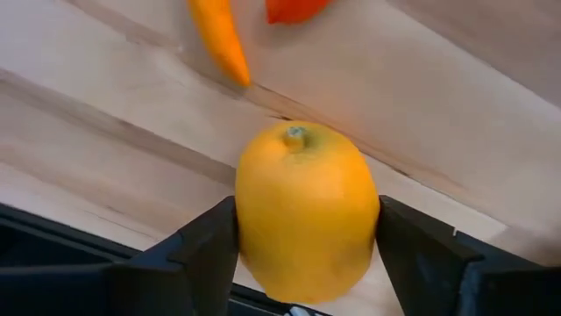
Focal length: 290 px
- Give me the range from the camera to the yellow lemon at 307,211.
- about 81 millimetres
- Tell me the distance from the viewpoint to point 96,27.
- about 92 millimetres
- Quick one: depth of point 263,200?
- about 85 millimetres
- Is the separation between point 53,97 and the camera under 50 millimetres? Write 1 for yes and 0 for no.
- 0
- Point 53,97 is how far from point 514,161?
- about 181 millimetres
